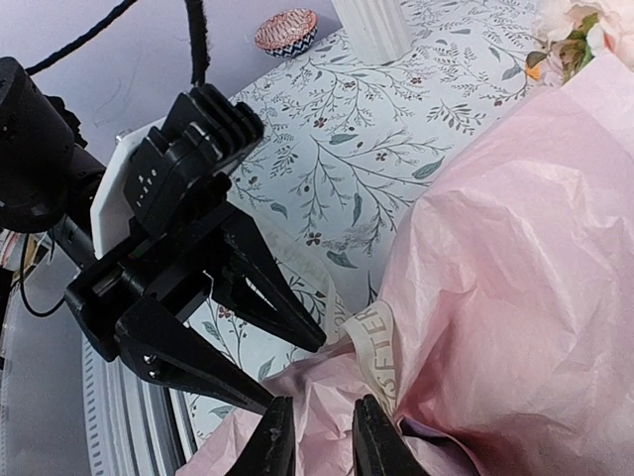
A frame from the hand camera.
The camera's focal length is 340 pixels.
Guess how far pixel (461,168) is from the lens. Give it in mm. ~124 mm
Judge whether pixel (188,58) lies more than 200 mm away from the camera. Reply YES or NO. YES
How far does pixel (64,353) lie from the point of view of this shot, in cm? ~37.3 cm
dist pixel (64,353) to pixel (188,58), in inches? ~20.9 in
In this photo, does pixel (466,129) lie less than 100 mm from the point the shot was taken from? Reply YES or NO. NO
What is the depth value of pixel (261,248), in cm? ~16.8 cm
